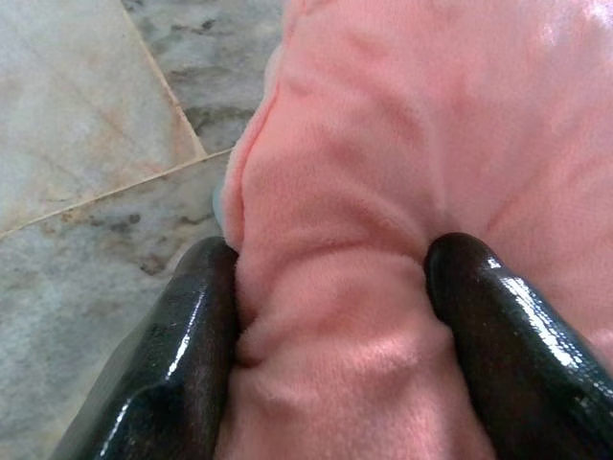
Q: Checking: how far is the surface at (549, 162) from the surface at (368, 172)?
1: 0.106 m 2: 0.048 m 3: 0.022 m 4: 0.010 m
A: 2
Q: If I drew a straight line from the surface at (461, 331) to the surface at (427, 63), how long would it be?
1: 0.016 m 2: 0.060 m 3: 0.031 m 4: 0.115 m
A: 2
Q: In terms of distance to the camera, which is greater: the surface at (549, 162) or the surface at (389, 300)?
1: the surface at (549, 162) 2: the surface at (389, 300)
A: 1
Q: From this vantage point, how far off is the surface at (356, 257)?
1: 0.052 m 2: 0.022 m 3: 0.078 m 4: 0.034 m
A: 3
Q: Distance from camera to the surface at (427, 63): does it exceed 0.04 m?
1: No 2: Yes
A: 2
